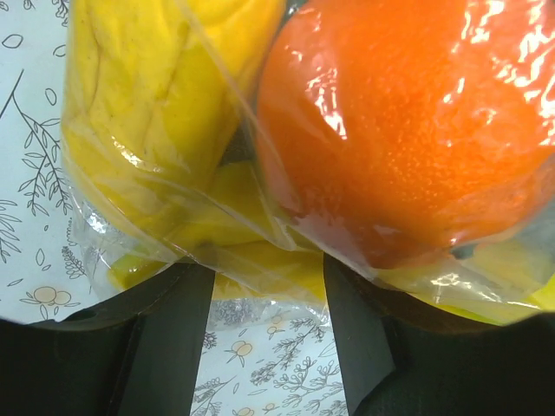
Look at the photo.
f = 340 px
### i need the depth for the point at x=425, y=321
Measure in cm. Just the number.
7.0

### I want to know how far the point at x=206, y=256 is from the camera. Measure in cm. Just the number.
12.1

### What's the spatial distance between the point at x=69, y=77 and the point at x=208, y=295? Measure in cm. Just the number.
9.9

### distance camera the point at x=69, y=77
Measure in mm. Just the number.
126

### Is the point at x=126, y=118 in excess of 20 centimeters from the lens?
No.

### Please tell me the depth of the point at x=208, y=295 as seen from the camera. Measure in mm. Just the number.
139

